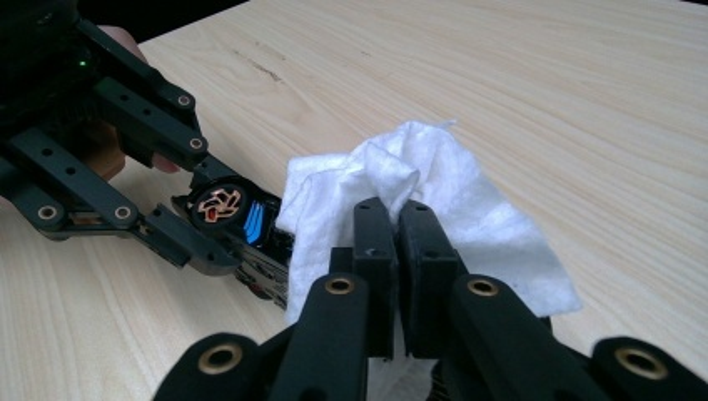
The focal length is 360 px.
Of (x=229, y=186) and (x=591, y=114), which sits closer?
(x=229, y=186)

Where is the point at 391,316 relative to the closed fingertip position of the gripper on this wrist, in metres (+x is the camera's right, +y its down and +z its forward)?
(-0.001, 0.017, -0.038)

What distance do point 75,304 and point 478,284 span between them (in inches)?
8.46

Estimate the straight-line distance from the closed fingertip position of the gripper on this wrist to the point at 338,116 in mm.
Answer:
182

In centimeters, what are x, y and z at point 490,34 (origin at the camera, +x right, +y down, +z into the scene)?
(12.8, -15.6, 33.8)

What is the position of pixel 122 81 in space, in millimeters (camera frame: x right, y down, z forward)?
(-104, -54, 162)

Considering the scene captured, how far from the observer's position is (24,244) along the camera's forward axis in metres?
0.224

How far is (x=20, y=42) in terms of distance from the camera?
0.424 ft

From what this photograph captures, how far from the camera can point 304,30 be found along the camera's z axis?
0.387 meters

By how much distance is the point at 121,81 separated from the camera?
16.2 centimetres

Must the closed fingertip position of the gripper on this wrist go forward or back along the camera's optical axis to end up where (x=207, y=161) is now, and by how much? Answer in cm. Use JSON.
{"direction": "forward", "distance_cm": 4.7}

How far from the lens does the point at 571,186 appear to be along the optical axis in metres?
0.209

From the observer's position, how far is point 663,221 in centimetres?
18.7

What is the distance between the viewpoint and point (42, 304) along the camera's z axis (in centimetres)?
19.4

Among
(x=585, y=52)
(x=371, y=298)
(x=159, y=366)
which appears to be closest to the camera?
(x=371, y=298)

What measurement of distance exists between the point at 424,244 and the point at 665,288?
159 millimetres

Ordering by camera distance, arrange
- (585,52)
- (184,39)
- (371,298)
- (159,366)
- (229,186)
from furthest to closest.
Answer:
(184,39) > (585,52) > (159,366) > (229,186) > (371,298)

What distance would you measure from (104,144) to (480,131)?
0.224 meters

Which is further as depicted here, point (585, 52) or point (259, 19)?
point (259, 19)

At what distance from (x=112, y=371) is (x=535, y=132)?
10.81 inches

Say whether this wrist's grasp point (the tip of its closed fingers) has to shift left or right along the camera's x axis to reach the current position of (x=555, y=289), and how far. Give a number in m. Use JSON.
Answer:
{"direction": "right", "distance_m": 0.044}

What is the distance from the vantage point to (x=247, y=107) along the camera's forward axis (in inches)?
11.79

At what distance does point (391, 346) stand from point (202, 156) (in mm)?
123

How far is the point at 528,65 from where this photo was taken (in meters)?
0.296

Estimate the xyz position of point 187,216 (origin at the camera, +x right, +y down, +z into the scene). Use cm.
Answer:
(-6.6, 0.6, 14.4)

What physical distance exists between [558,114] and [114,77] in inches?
10.45

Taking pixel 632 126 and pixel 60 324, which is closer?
pixel 60 324
